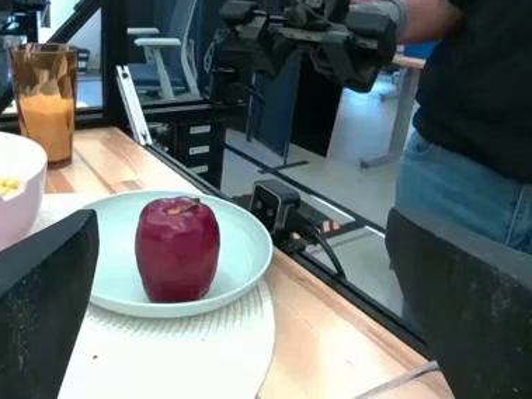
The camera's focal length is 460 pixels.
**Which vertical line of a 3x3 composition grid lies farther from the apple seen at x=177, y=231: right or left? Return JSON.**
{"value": "right"}

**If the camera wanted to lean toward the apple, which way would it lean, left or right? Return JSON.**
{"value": "left"}

